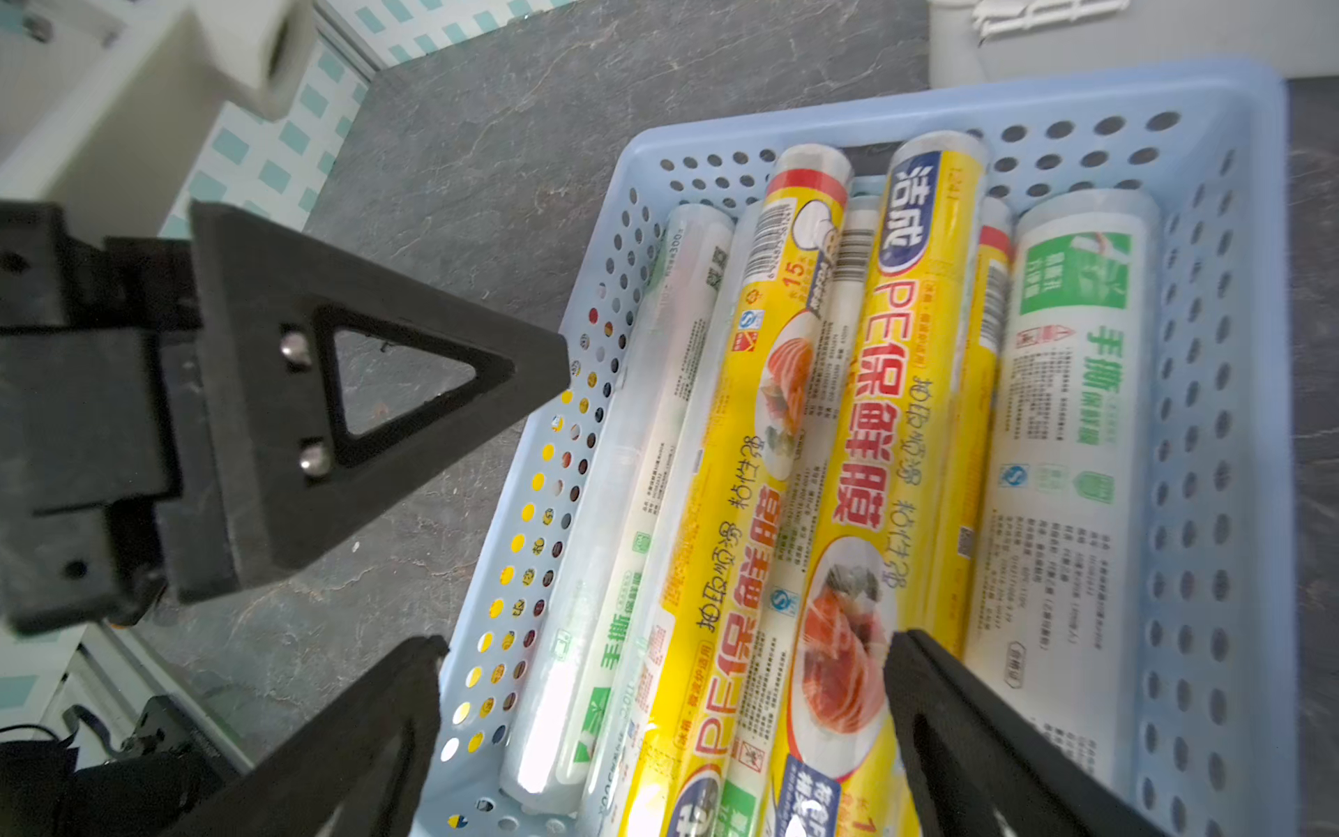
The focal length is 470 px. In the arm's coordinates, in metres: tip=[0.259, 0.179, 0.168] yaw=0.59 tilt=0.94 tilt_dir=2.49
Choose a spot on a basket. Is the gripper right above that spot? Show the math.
Basket: at (1178, 129)
Where the gripper would land: (778, 649)
Offset right in the image: about 0.168 m
Offset up in the image: about 0.166 m
Image right, in the arm's axes = (cos(yaw), sin(yaw)) = (cos(0.59), sin(0.59)) = (0.831, 0.556)
Image up, in the arm's axes = (-sin(yaw), cos(yaw)) = (-0.556, 0.831)
Move = offset right * image right + offset up * image up = 0.168 * (0.831, 0.556) + 0.166 * (-0.556, 0.831) = (0.047, 0.231) m
New position = tip + move = (0.259, 0.179) + (0.047, 0.231) = (0.306, 0.410) m
Distance to move = sqrt(0.047^2 + 0.231^2) = 0.236 m
Lined up (within 0.02 m)? 0.236 >= 0.02, so no
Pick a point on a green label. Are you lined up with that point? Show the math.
Green label: at (1076, 271)
Where the gripper would land: (778, 649)
Offset right in the image: about 0.132 m
Offset up in the image: about 0.131 m
Image right, in the arm's axes = (cos(yaw), sin(yaw)) = (cos(0.59), sin(0.59)) = (0.831, 0.556)
Image up, in the arm's axes = (-sin(yaw), cos(yaw)) = (-0.556, 0.831)
Move = offset right * image right + offset up * image up = 0.132 * (0.831, 0.556) + 0.131 * (-0.556, 0.831) = (0.037, 0.182) m
New position = tip + move = (0.259, 0.179) + (0.037, 0.182) = (0.296, 0.361) m
Distance to move = sqrt(0.037^2 + 0.182^2) = 0.186 m
Lined up (within 0.02 m)? 0.186 >= 0.02, so no
